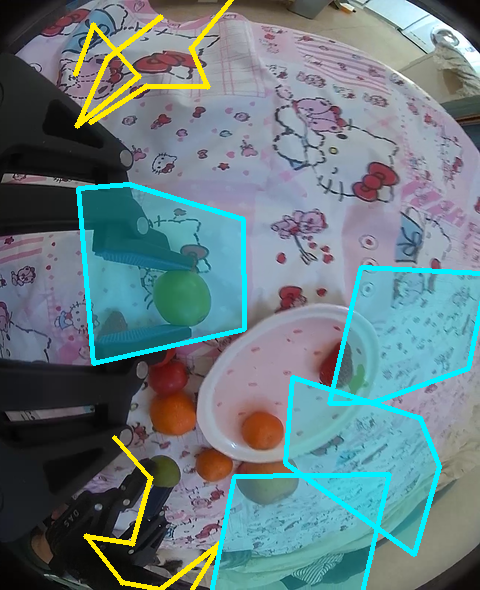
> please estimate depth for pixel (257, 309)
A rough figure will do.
Around 18 centimeters
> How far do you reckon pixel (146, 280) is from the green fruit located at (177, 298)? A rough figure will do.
Around 6 centimeters
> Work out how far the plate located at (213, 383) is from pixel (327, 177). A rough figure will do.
Around 20 centimeters
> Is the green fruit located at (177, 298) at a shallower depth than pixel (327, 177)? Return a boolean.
True
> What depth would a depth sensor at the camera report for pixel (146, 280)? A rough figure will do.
Around 16 centimeters
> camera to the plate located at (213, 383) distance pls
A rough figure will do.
Around 18 centimeters
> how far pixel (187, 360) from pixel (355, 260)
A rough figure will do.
Around 18 centimeters
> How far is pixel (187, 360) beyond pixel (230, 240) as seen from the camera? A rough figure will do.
Around 3 centimeters
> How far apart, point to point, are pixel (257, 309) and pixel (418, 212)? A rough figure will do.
Around 20 centimeters
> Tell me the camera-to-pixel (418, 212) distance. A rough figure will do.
Around 17 centimeters
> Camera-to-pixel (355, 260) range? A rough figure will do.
Around 19 centimeters
